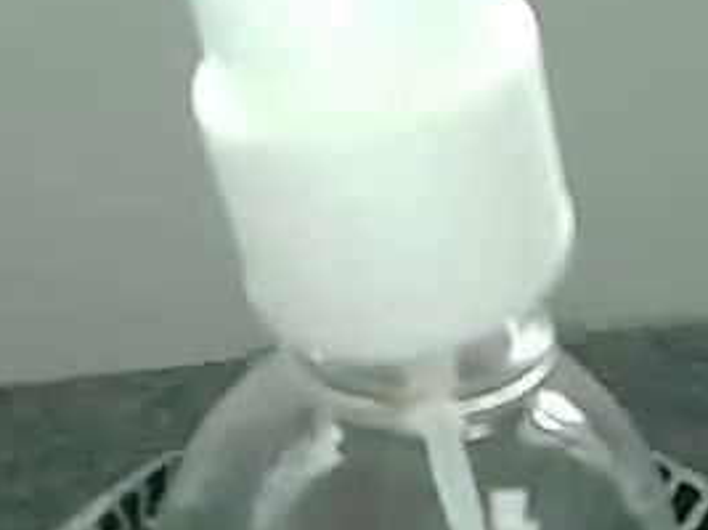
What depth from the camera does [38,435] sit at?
11.20 inches

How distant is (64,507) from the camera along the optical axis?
0.855 feet

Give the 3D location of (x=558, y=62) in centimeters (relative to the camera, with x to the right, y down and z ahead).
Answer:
(5.4, -5.3, 31.1)

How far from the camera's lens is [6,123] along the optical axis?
278 mm

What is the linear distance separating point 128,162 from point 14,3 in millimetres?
46

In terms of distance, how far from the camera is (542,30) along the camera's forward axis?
0.305 metres

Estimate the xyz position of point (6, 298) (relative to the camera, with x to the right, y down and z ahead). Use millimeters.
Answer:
(-85, 8, 297)

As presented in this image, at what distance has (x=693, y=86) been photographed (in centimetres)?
32.6

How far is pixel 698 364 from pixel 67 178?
0.181m

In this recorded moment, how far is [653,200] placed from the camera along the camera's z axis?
0.340 metres

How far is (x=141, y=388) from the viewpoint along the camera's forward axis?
30.6 centimetres

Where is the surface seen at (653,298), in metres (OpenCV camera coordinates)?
(0.090, 0.010, 0.356)

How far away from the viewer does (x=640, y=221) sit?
1.120 ft

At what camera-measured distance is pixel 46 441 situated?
28.2 cm
